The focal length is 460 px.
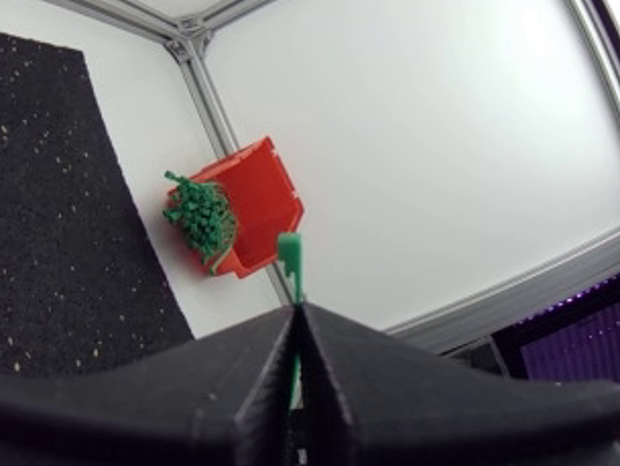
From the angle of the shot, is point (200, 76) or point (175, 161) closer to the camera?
point (175, 161)

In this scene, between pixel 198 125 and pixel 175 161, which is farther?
pixel 198 125

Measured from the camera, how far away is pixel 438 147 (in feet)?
2.682

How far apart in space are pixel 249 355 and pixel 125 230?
45.2cm

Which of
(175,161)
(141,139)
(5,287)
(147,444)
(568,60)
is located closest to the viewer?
(147,444)

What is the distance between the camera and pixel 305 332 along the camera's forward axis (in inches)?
3.69

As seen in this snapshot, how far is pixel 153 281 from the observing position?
497 millimetres

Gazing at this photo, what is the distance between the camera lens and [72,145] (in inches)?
17.06

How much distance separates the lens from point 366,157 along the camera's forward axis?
0.845 meters

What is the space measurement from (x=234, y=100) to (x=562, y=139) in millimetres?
642

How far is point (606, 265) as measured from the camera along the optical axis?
76.7 cm

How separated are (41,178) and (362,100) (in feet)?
1.976

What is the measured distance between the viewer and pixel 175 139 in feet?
2.345

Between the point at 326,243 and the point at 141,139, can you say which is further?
the point at 326,243

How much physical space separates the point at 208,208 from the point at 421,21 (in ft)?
1.827

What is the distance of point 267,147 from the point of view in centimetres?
74.8

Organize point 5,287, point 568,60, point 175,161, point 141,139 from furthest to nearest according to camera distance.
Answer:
point 568,60
point 175,161
point 141,139
point 5,287

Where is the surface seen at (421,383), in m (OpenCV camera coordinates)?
(0.014, 0.019, 0.055)

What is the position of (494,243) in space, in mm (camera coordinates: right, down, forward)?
(353, 24, 833)

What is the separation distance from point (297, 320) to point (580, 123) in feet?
2.844

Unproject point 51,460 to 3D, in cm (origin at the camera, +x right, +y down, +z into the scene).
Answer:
(-2.6, 2.4, 3.8)

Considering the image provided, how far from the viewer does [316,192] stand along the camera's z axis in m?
0.874

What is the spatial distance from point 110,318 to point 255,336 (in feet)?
1.231
